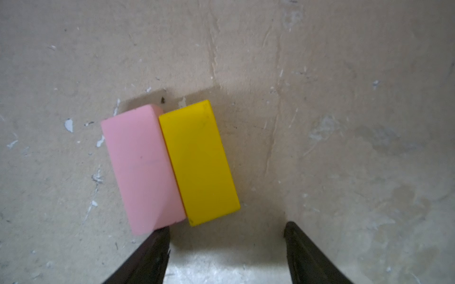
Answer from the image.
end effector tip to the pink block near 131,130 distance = 0.075 m.
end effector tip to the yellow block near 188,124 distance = 0.062 m.
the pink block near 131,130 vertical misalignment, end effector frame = Up: 0.054 m.
